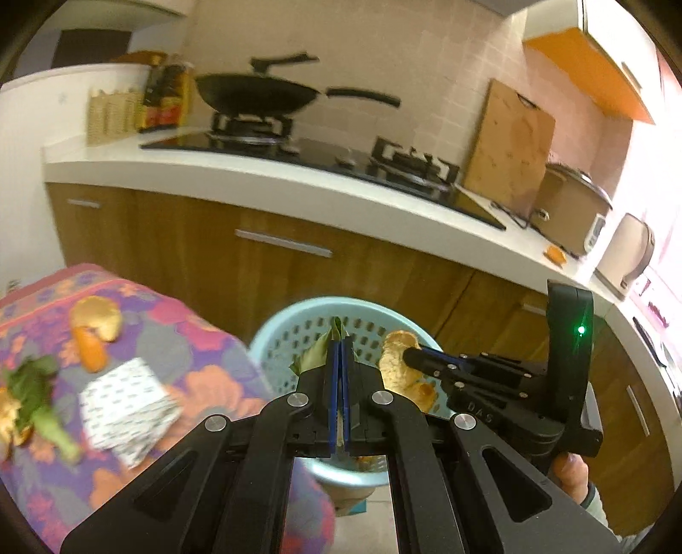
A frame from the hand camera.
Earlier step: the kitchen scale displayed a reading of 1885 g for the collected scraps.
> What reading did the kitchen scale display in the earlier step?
It displayed 1885 g.
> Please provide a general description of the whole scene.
The photo shows a kitchen with wood-fronted cabinets beneath a curved white counter, on which a black wok rests on a gas stove. In front of the counter are a light-blue perforated basket and a surface with a purple floral covering, on which lie a folded patterned cloth and what appear to be vegetable pieces. A black gripper extends into the foreground, and a second black device is held by a hand at the right.
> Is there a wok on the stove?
Yes, there is.
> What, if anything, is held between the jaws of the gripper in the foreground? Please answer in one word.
Nothing
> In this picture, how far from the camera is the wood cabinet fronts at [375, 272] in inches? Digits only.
15.5
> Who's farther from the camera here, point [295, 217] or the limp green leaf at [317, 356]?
point [295, 217]
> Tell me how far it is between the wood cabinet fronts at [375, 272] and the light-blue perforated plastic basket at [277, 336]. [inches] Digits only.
6.8
